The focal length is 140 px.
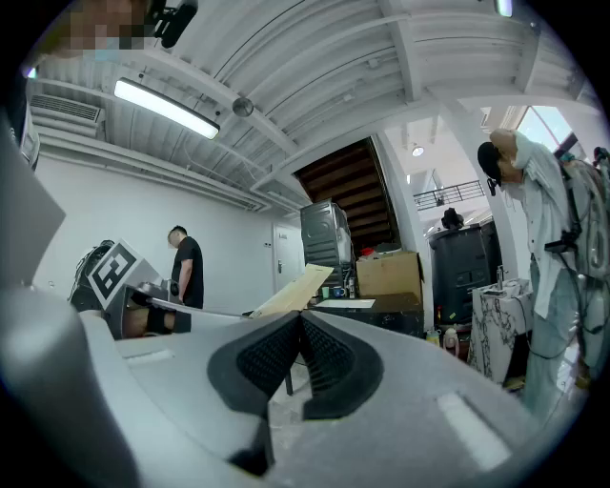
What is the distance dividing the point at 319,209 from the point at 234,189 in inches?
66.21

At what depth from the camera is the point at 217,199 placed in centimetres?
251.6

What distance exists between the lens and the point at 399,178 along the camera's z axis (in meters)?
1.264

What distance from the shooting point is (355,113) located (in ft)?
4.381

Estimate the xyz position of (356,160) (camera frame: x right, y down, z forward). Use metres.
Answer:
(0.814, -1.231, 1.977)

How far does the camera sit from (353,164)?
203.5 cm

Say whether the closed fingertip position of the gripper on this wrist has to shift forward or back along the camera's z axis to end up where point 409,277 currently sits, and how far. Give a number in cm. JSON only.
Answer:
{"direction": "forward", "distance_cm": 87.4}

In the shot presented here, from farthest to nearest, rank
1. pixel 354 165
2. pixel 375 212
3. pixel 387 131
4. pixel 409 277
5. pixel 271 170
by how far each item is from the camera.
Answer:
pixel 375 212 → pixel 271 170 → pixel 354 165 → pixel 387 131 → pixel 409 277

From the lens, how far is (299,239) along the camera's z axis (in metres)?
4.270

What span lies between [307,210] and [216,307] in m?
2.200

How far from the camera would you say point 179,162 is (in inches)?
67.66

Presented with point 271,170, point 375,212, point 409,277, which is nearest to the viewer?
point 409,277

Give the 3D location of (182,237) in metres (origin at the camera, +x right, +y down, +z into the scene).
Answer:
(-1.380, -0.031, 1.351)

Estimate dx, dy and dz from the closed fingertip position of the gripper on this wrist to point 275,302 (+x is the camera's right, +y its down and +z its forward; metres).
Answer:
(-0.026, 0.021, 0.055)

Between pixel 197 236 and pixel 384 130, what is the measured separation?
10.374 feet

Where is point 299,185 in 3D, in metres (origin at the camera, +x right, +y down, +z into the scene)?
(-0.079, -1.016, 2.549)

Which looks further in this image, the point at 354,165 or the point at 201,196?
the point at 201,196

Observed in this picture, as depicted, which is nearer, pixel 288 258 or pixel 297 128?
pixel 297 128

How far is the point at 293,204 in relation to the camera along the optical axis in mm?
3170

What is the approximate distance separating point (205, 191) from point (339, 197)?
96.37 inches

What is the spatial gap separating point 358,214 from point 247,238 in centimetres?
230.3

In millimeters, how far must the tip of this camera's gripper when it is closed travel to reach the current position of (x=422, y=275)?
1282

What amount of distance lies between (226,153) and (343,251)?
218.5 centimetres

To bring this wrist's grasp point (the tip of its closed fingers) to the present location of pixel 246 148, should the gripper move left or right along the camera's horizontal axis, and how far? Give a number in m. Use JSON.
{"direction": "left", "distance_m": 0.825}

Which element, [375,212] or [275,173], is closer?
[275,173]

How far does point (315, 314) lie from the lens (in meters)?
0.100

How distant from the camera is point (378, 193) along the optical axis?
219.8cm
